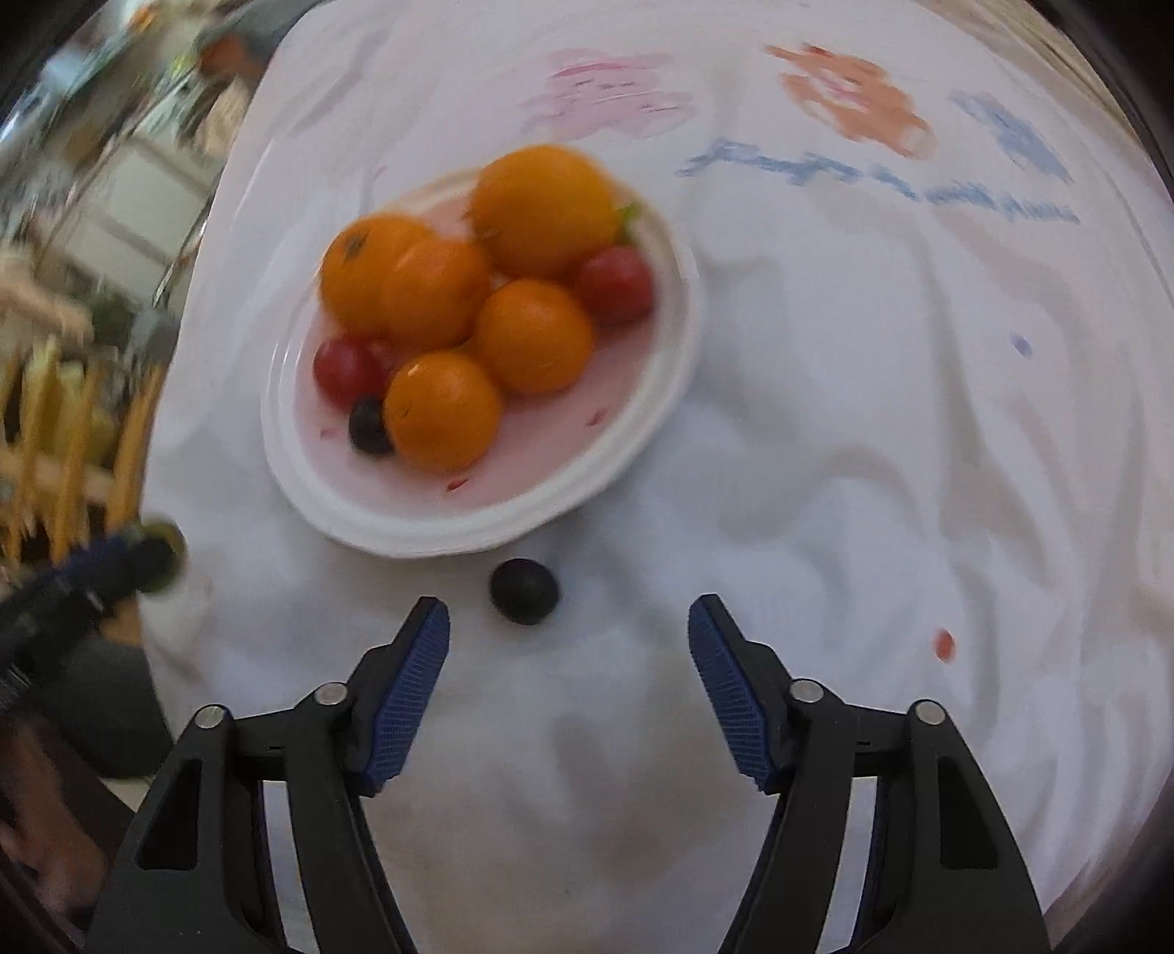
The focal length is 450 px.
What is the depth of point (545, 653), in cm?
14.3
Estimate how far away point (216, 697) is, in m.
0.157
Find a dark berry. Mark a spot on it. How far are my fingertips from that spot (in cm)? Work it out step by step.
Where the fingertips would meet: at (573, 613), depth ≈ 12.9 cm
Dark berry: at (523, 589), depth ≈ 14.6 cm
Forward = object depth − fingertip depth = 14.6 − 12.9 = 1.7 cm
Right of the fingertips ≈ -1.6 cm
Down from the fingertips ≈ -0.3 cm
Distance = √(forward² + right² + down²) = √(1.7² + (-1.6)² + (-0.3)²) = 2.4 cm
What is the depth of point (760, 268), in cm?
15.1
